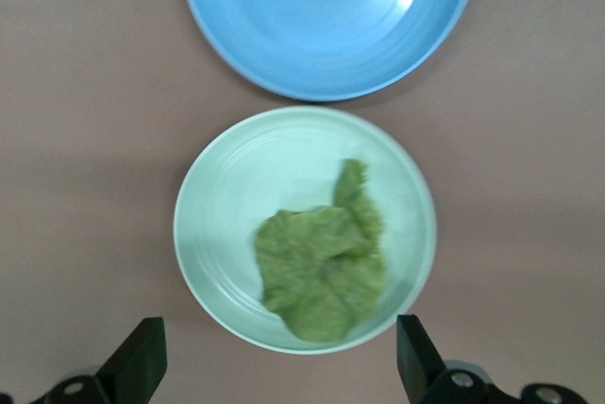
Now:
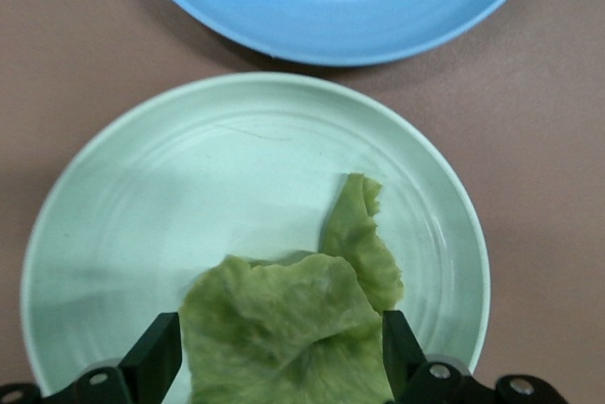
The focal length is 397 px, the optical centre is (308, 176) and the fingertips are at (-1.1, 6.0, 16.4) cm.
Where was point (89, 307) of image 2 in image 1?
[205, 241]
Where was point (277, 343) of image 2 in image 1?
[309, 258]
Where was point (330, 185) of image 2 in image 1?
[336, 166]
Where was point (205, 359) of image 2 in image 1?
[269, 268]
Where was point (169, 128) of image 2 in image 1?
[241, 139]
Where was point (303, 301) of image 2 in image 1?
[321, 233]
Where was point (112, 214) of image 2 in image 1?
[213, 188]
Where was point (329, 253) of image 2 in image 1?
[337, 205]
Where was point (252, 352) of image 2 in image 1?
[295, 264]
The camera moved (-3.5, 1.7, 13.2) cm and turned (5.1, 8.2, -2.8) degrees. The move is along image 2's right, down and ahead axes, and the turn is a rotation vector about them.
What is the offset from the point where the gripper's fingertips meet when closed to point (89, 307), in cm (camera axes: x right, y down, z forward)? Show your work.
Match in image 1: (205, 241)
Lens distortion: small
Corrected for the turn = (205, 241) rotated by (-5.1, -8.2, 2.8) degrees = (135, 275)
Disparity in x = 135 - 89 = 46 px
Pixels from centre = 135 - 308 = -173 px
Depth = (focal length * move right - pixels from centre * move ahead) / disparity = (397 * (-3.5) - (-173) * 13.2) / 46 = (-1389.5 - (-2283.6)) / 46 = 894.1 / 46 = 19.4 cm
Right of the camera ~ -10.9 cm
Down from the camera ~ 6.4 cm
Offset = (right, down, depth) - fingertips = (-10.9, 6.4, 19.4) - (-1.1, 6.0, 16.4) = (-9.8, 0.4, 3.0) cm
Would the fingertips close on that exact spot? no
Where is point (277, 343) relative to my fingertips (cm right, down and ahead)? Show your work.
Match in image 1: (309, 258)
Lens distortion: small
Corrected for the turn = (309, 258) rotated by (-5.1, -8.2, 2.8) degrees = (246, 295)
Disparity in y = 295 - 343 = -48 px
Pixels from centre = 295 - 176 = 119 px
Depth = (focal length * move down - pixels from centre * move ahead) / disparity = (397 * 1.7 - 119 * 13.2) / (-48) = (674.9 - 1570.8) / (-48) = -895.9 / (-48) = 18.7 cm
Right of the camera = (x - centre x) * depth / focal length = (277 - 308) * 18.7 / 397 = -1.5 cm
Down from the camera = (y - centre y) * depth / focal length = (343 - 176) * 18.7 / 397 = 7.9 cm
Offset = (right, down, depth) - fingertips = (-1.5, 7.9, 18.7) - (-1.1, 6.0, 16.4) = (-0.4, 1.9, 2.3) cm
Would the fingertips close on that exact spot? no
